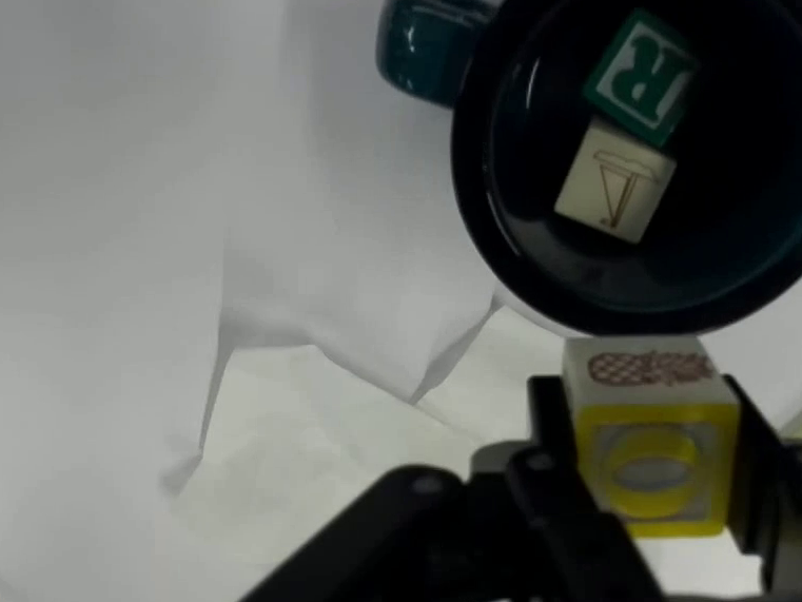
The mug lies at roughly 23.4 cm from the camera.
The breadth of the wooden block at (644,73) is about 2.8 cm.
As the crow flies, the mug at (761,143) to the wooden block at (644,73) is 4.2 cm.
